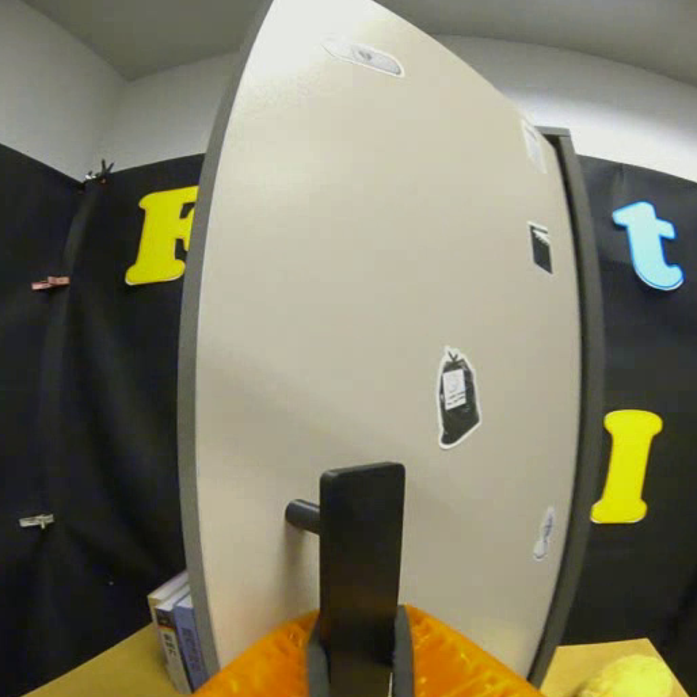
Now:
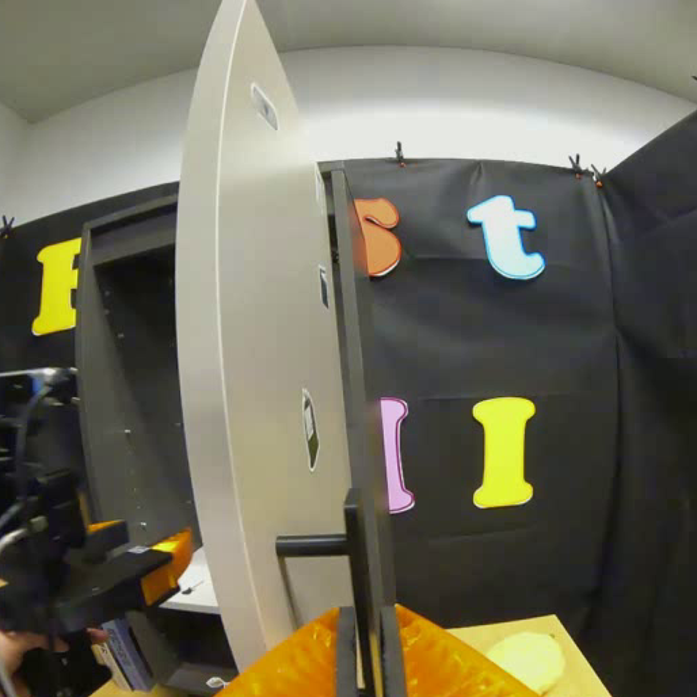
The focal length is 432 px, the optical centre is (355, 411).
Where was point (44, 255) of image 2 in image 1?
[147, 202]
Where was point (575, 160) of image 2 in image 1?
out of view
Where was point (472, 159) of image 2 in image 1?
[614, 161]
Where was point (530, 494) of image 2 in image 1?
[644, 513]
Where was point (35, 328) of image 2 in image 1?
[129, 277]
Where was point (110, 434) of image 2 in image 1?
hidden
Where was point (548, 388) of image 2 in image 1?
[675, 405]
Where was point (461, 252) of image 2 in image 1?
[607, 254]
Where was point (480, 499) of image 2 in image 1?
[597, 514]
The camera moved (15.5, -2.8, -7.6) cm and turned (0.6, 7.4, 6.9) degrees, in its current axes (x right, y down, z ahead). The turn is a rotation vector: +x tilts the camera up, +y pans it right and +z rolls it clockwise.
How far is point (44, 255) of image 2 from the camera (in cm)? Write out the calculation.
Match in image 1: (147, 202)
Lens distortion: too large to triangulate
Depth: about 90.0 cm
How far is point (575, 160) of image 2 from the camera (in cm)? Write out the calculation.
Match in image 1: out of view, so can't triangulate
Depth: about 94.5 cm
